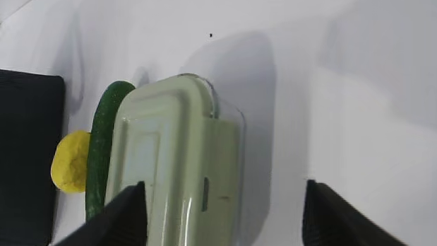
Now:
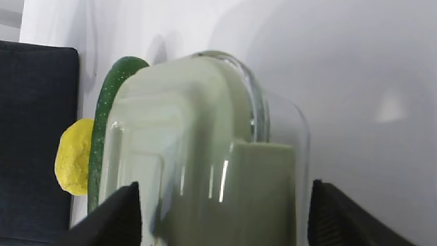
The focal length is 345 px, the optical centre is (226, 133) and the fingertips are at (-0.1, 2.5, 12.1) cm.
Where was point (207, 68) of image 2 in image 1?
[187, 81]
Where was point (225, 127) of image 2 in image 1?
[198, 111]
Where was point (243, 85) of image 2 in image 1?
[208, 91]
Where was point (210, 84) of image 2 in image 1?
[189, 90]
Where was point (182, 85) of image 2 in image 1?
[171, 91]
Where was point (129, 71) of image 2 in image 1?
[121, 91]
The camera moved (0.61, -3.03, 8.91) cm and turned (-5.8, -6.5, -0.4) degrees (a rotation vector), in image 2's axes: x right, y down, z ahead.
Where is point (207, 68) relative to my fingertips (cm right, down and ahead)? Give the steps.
In image 1: (187, 81)
Lens distortion: small
With the camera's turn undone = (187, 81) rotated by (5.8, 6.5, 0.4) degrees = (226, 45)
Disparity in y = 45 - 68 = -23 px
Pixels from centre = 45 - 133 = -88 px
Depth = (focal length * move down - pixels from centre * move ahead) / disparity = (345 * (-3.03) - (-88) * 8.91) / (-23) = (-1045.35 - (-784.08)) / (-23) = -261.27 / (-23) = 11.4 cm
Right of the camera = (x - centre x) * depth / focal length = (207 - 226) * 11.4 / 345 = -0.6 cm
Down from the camera = (y - centre y) * depth / focal length = (68 - 133) * 11.4 / 345 = -2.1 cm
From the fingertips = (right, down, depth) - fingertips = (-0.6, -2.1, 11.4) - (-0.1, 2.5, 12.1) = (-0.5, -4.6, -0.7) cm
Between the fingers? no
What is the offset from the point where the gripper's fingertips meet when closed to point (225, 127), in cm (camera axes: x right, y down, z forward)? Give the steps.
In image 1: (198, 111)
Lens distortion: small
With the camera's turn undone = (198, 111) rotated by (5.8, 6.5, 0.4) degrees = (237, 76)
Disparity in y = 76 - 127 = -51 px
Pixels from centre = 76 - 133 = -57 px
Depth = (focal length * move down - pixels from centre * move ahead) / disparity = (345 * (-3.03) - (-57) * 8.91) / (-51) = (-1045.35 - (-507.87)) / (-51) = -537.48 / (-51) = 10.5 cm
Right of the camera = (x - centre x) * depth / focal length = (225 - 226) * 10.5 / 345 = 0.0 cm
Down from the camera = (y - centre y) * depth / focal length = (127 - 133) * 10.5 / 345 = -0.2 cm
From the fingertips = (right, down, depth) - fingertips = (0.0, -0.2, 10.5) - (-0.1, 2.5, 12.1) = (0.1, -2.7, -1.6) cm
Between the fingers? no
